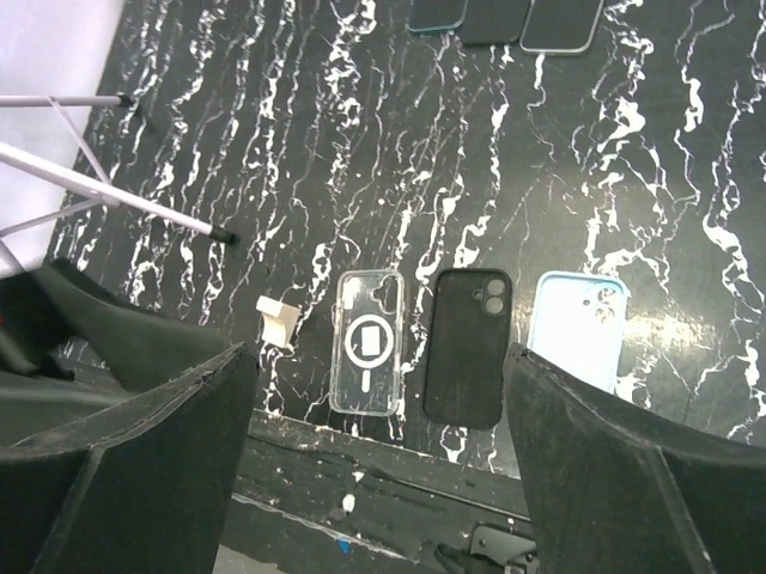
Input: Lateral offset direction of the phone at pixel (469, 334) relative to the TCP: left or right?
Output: right
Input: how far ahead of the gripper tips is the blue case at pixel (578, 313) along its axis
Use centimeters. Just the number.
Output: 17.7
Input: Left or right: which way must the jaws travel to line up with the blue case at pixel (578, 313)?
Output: right
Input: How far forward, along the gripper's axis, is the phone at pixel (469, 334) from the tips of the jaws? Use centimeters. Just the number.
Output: 18.2
